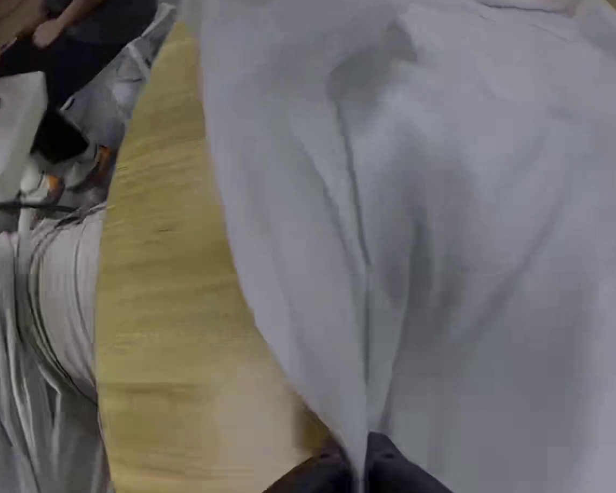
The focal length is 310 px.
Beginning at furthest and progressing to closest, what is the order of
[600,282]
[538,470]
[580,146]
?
[580,146], [600,282], [538,470]

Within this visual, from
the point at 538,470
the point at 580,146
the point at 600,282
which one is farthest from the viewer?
the point at 580,146

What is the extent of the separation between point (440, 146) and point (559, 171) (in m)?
0.07

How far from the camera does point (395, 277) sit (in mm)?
116

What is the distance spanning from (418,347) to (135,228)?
14.3 centimetres

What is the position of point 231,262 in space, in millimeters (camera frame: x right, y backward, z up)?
(-33, -131, -6)

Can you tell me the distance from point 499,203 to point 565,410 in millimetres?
101

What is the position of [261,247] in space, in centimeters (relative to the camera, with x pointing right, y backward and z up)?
(-1.9, -12.8, 0.0)

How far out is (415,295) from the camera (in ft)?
0.37

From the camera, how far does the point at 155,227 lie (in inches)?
5.54

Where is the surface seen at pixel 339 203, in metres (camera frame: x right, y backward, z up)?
(0.012, -0.127, 0.018)

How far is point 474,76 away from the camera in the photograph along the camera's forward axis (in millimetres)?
146

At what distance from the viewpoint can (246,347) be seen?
12.0cm

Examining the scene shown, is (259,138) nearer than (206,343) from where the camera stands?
No

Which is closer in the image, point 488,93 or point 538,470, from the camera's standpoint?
point 538,470

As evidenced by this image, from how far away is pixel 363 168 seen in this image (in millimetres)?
131

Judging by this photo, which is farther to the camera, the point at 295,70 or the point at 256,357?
the point at 295,70

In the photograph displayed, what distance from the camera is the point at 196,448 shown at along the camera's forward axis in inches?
4.27

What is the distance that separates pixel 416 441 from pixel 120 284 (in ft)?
0.50

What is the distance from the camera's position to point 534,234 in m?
0.12

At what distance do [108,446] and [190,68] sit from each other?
0.22 meters

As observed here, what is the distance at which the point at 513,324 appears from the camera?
10.4 centimetres

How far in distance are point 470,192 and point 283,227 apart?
0.08 m
